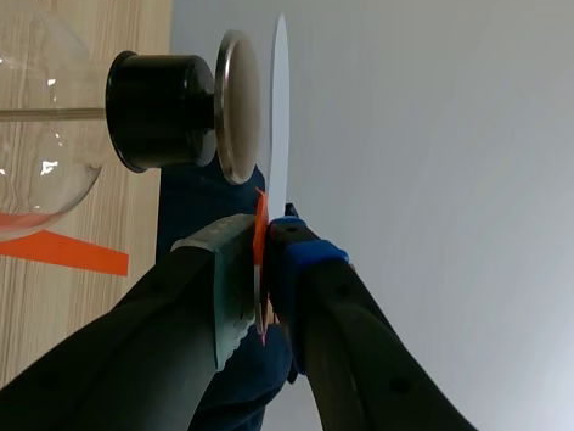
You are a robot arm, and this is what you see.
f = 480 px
What's the camera's distance to the black stopper at (163, 111)?
(1) 82 mm
(2) 238 mm
(3) 405 mm
(4) 140 mm
Answer: 4
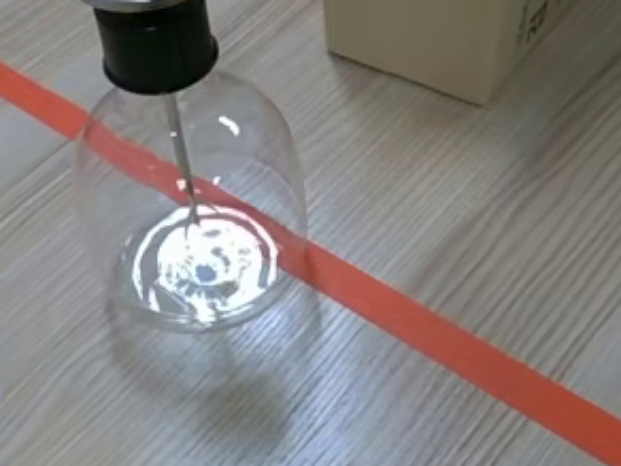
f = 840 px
What's the camera's distance to the flask at (194, 224)?
(1) 2809 mm
(2) 320 mm
(3) 1362 mm
(4) 660 mm
Answer: 2
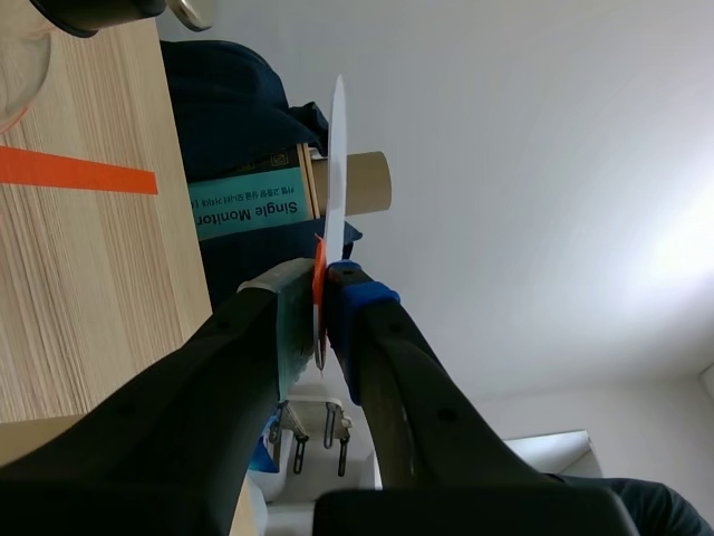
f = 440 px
What's the camera's distance to point (692, 65)?
(1) 1383 mm
(2) 952 mm
Answer: 2
